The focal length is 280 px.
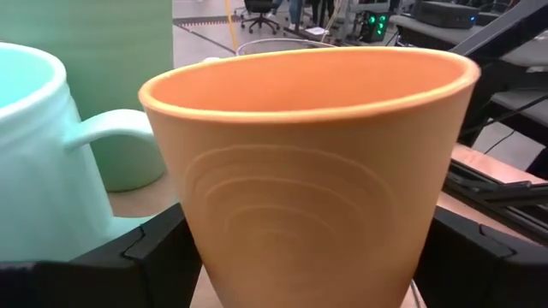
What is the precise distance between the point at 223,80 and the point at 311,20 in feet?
16.710

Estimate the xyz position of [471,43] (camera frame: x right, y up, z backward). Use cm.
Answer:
(28.1, 16.3, -39.4)

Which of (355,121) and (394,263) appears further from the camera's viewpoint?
(394,263)

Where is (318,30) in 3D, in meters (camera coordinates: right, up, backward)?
(0.668, 2.009, -4.391)

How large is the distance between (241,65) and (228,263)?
0.069 metres

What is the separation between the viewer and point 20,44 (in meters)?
0.109

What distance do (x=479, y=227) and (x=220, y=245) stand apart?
0.225 feet

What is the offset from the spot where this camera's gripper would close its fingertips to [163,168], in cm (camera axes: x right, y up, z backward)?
(-8.5, 1.1, -7.5)

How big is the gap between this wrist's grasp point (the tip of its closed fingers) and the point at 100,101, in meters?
0.105

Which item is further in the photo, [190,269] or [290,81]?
[290,81]

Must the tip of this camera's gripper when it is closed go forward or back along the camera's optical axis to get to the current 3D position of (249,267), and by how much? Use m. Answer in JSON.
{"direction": "back", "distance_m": 0.042}

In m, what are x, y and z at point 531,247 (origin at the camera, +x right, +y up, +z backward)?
(0.058, -0.021, -0.062)

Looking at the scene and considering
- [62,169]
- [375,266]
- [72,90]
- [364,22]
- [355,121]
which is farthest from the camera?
[364,22]

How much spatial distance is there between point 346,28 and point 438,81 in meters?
5.091

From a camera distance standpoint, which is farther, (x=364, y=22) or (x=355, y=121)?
(x=364, y=22)

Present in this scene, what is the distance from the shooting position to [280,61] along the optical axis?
0.105 meters

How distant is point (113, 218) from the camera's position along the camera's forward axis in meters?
0.119

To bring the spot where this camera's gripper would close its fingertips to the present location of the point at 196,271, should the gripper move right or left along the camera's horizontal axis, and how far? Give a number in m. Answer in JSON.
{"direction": "left", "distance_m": 0.036}

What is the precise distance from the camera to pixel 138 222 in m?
0.121

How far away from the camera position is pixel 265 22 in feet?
15.239

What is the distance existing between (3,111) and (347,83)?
0.334 feet

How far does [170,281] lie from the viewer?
0.072 metres

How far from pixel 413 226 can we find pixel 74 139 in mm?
103

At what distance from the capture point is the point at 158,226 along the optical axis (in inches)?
2.92

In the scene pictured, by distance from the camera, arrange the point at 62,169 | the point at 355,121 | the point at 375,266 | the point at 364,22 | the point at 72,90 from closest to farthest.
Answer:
the point at 355,121 < the point at 375,266 < the point at 62,169 < the point at 72,90 < the point at 364,22

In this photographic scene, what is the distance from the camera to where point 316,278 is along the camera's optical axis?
0.065m

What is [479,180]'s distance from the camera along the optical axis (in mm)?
433
